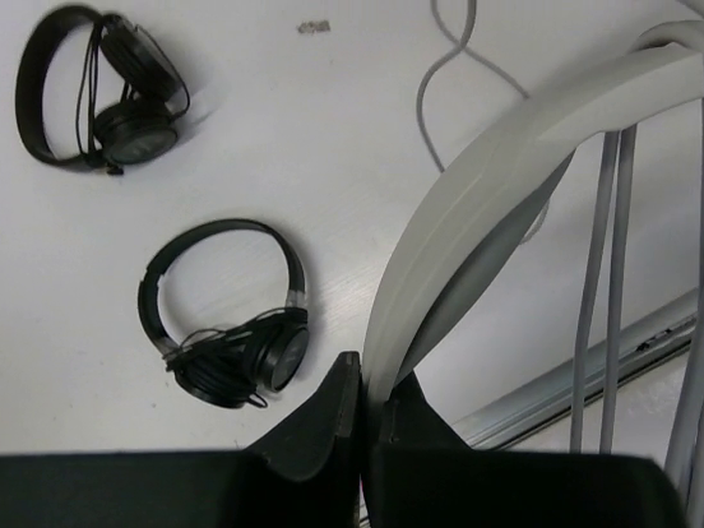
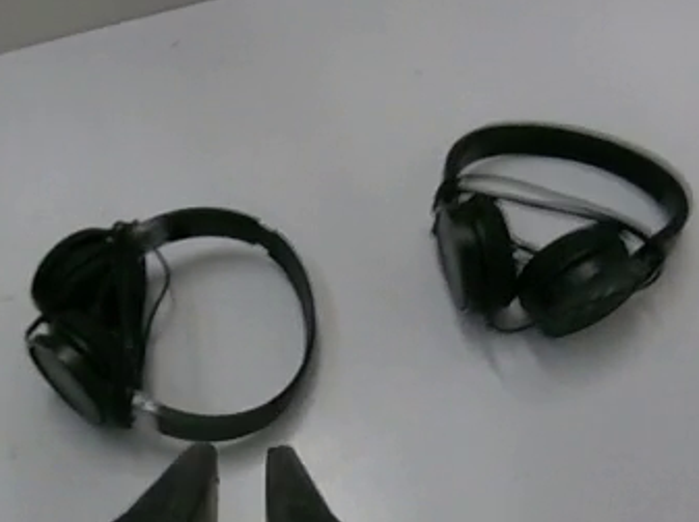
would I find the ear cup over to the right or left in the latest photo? right
